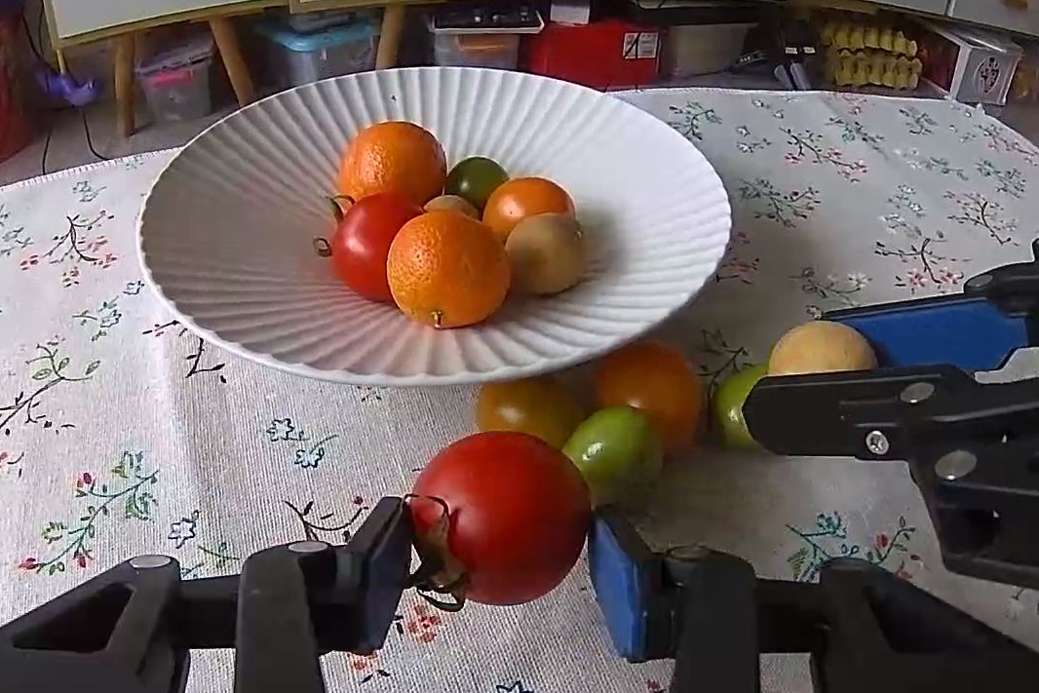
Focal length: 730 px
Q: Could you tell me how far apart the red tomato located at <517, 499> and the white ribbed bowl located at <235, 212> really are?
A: 0.168 meters
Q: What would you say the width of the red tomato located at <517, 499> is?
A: 0.036 meters
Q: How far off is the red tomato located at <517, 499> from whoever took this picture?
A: 0.139 meters
